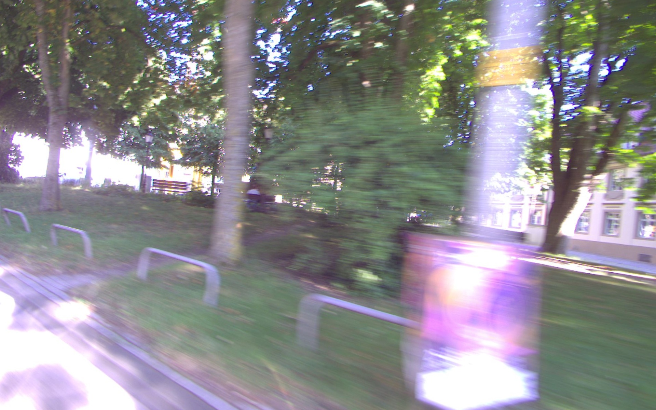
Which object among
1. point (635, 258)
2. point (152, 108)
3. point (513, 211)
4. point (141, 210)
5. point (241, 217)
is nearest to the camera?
point (513, 211)

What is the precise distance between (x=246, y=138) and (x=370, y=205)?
8.37 ft

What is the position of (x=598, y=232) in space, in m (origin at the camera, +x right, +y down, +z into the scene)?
(21.92, 1.40, 27.44)

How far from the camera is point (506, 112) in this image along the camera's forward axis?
6.46 ft

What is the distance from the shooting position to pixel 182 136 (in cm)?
3141

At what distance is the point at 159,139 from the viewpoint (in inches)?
1240

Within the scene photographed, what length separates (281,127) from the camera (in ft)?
19.2

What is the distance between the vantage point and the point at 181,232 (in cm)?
863

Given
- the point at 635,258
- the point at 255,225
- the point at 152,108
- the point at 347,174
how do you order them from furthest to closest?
the point at 635,258
the point at 152,108
the point at 255,225
the point at 347,174

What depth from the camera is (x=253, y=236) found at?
939 cm

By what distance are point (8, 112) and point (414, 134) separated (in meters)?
22.3

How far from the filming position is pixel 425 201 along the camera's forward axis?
14.3 ft

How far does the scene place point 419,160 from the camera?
14.8ft

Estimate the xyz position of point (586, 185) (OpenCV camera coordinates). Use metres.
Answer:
(10.74, -1.16, 14.09)

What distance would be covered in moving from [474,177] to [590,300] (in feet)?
8.95

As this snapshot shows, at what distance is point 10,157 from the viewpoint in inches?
800

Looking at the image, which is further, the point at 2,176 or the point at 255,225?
the point at 2,176

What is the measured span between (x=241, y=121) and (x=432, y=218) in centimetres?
331

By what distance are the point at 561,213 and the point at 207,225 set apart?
14638mm

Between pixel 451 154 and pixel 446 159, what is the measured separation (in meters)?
0.12

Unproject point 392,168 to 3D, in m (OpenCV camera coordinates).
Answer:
(0.83, -0.58, 4.44)

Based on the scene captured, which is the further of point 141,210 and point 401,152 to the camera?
point 141,210
